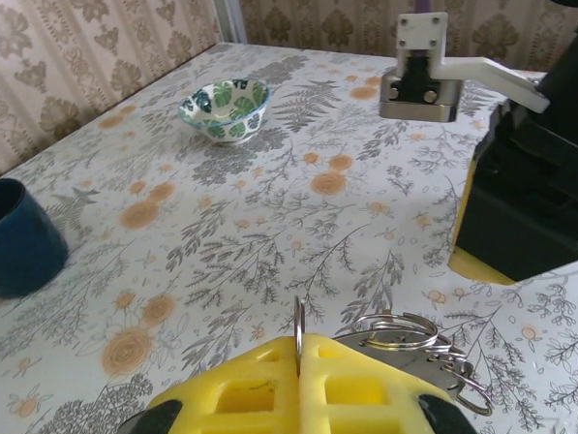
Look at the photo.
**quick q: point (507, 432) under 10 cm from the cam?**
no

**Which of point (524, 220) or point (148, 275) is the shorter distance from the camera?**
point (524, 220)

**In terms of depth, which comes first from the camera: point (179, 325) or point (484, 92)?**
point (179, 325)

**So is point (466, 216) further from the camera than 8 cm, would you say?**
yes

